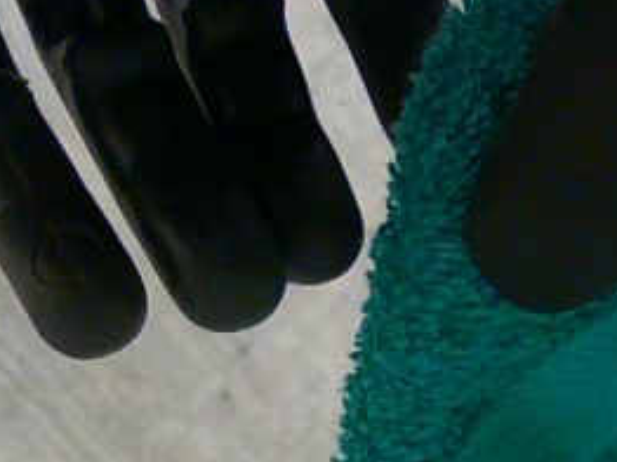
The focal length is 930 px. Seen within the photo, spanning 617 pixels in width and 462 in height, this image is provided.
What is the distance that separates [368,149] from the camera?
824mm

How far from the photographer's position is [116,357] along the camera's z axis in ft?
2.25

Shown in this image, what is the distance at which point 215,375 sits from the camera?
71.4cm

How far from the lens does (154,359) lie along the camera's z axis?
697 millimetres

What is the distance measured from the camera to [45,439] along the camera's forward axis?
0.65 meters

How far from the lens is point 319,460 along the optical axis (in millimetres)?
732
